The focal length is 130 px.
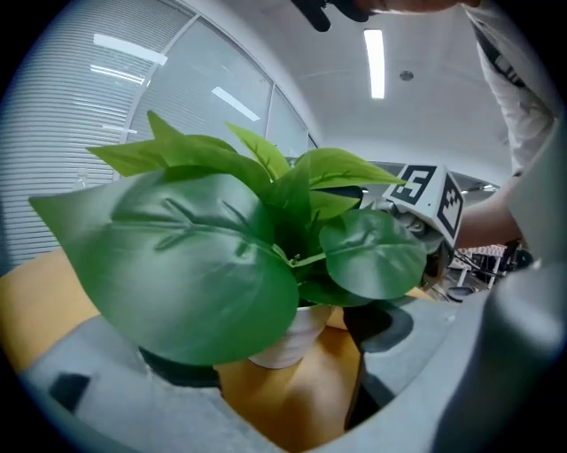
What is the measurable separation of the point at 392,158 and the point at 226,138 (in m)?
3.095

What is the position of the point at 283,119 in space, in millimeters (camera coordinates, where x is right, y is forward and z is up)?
(-9, 1410, 1301)

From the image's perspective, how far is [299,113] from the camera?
166.7 cm

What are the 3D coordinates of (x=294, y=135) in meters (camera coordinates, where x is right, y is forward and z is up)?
(0.140, 1.686, 1.258)

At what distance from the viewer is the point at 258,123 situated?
106.8cm

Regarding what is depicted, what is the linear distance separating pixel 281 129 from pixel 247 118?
566 mm

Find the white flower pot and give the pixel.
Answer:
(289, 336)

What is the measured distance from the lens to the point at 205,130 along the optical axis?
692 mm

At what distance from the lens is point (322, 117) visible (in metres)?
2.574

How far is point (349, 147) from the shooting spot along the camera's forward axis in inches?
101.50

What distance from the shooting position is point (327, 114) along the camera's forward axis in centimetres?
261.2

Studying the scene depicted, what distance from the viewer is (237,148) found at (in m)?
0.942

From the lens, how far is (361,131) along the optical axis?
2.401 m
